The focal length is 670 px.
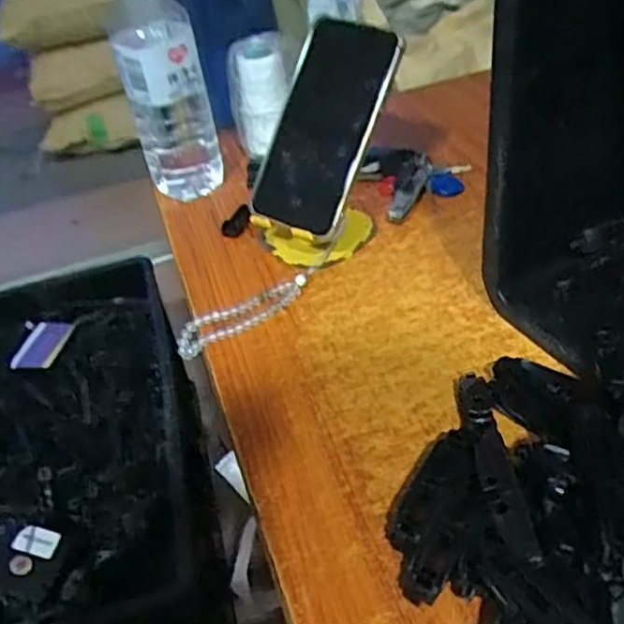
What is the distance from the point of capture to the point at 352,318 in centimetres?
50.1

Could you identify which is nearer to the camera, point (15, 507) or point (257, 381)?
point (257, 381)

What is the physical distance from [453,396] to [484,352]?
0.161 ft

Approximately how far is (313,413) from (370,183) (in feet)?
0.916

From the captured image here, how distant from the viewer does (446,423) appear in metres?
0.417

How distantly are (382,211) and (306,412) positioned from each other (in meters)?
0.235

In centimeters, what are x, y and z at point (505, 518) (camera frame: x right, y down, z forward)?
(9.7, 10.3, 33.2)

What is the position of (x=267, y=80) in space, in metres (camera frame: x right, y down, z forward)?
(-0.042, -0.220, 0.635)

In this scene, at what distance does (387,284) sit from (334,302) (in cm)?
4.5

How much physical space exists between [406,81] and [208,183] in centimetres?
39.2

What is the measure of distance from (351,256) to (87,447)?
1.755 ft

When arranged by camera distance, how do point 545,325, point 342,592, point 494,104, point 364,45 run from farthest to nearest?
1. point 364,45
2. point 545,325
3. point 494,104
4. point 342,592

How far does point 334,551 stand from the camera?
36.4 cm

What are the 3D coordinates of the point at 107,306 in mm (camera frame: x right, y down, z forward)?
(-329, -8, 1088)

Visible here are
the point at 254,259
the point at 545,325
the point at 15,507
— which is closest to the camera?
the point at 545,325

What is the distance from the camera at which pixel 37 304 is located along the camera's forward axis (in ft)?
3.628

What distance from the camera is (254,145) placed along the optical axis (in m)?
0.684

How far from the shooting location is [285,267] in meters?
0.556

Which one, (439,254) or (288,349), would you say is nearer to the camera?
(288,349)

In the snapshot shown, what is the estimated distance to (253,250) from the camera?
0.589 metres

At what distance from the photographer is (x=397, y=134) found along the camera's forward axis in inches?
26.72

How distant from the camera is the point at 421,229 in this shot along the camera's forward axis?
57.4cm

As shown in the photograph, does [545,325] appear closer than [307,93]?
Yes
